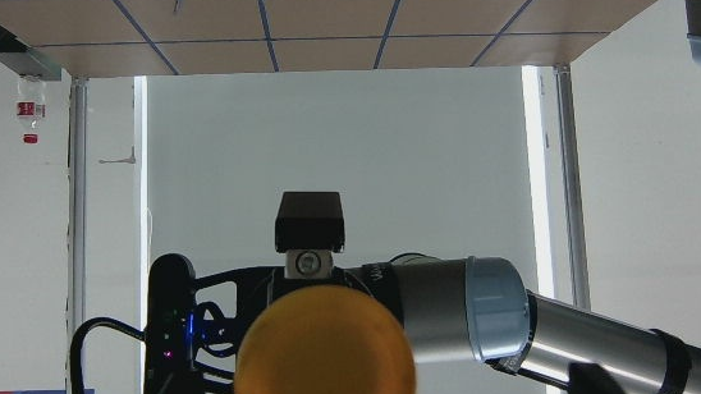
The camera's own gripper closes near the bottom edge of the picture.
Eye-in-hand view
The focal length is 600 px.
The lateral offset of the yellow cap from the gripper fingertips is 1.4 cm to the left.
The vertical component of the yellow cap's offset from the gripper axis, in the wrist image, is 1.3 cm up.
